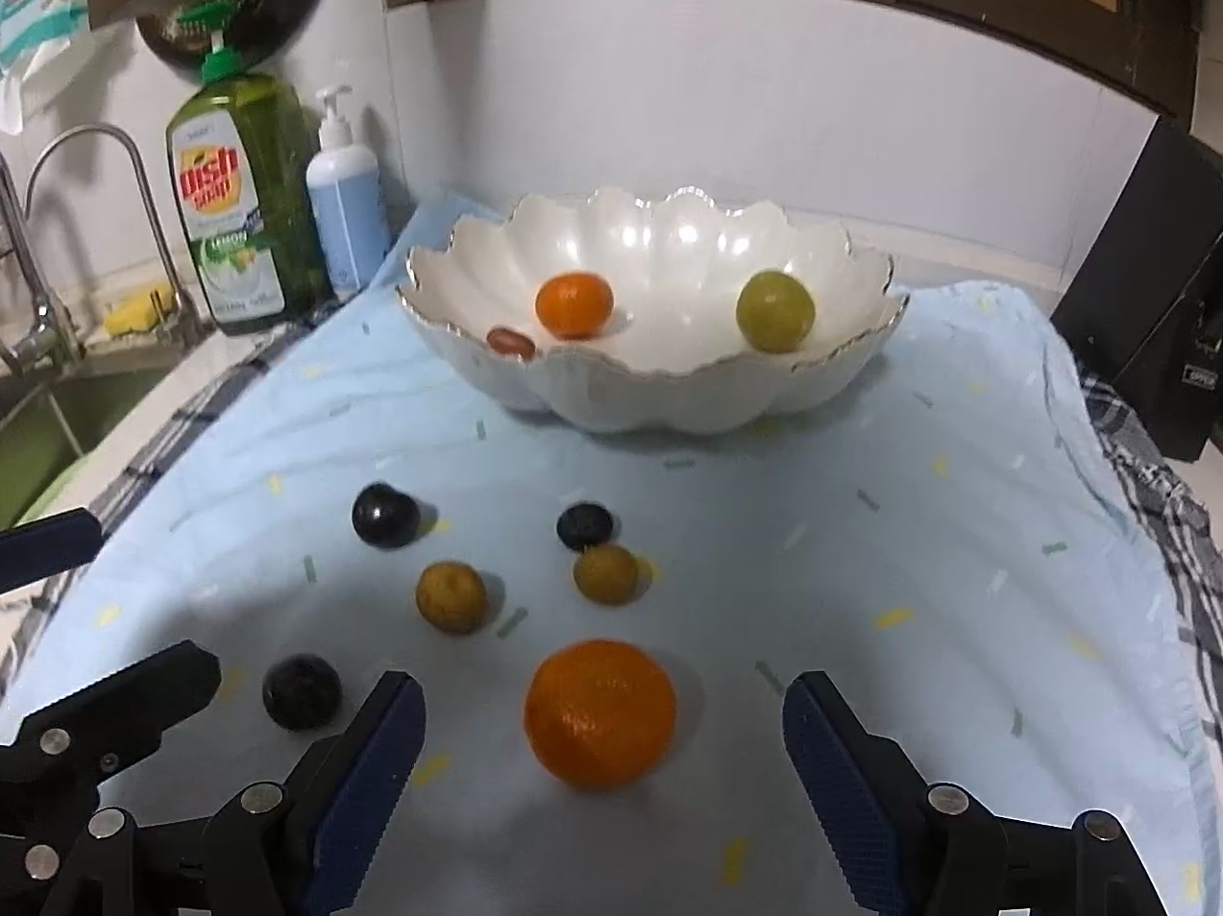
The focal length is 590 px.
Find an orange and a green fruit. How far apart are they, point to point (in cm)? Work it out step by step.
Orange: pixel (598, 714), depth ≈ 15.6 cm
Green fruit: pixel (774, 311), depth ≈ 31.5 cm
Gap in the image plane ≈ 19.7 cm
Depth gap = 31.5 − 15.6 = 15.9 cm
Straight-line distance = √(gap in the image plane² + depth gap²) = √(19.7² + 15.9²) = 25.3 cm
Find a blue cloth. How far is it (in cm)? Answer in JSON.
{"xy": [934, 541], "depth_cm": 23.5}
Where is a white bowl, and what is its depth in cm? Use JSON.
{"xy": [620, 237], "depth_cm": 41.5}
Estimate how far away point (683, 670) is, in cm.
19.8
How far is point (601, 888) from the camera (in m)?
0.144
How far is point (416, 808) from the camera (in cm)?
16.2
